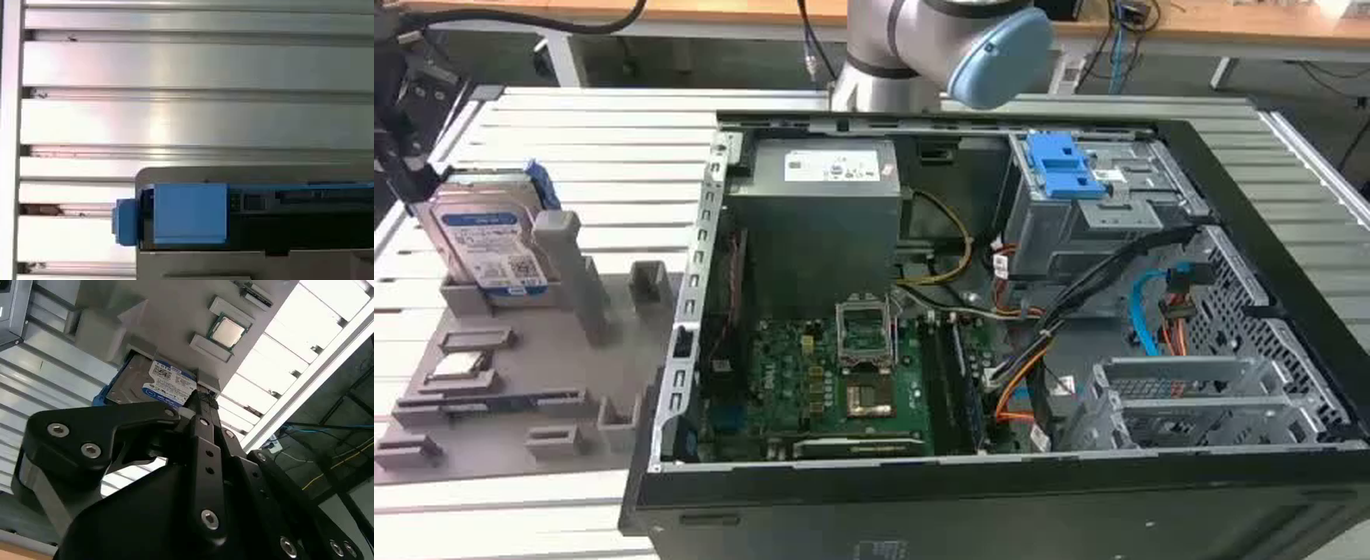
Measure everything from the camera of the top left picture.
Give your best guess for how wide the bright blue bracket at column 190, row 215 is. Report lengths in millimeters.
27 millimeters.
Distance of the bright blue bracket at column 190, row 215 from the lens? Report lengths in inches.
6.9 inches.
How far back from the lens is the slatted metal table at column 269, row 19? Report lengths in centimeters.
34.2 centimeters.
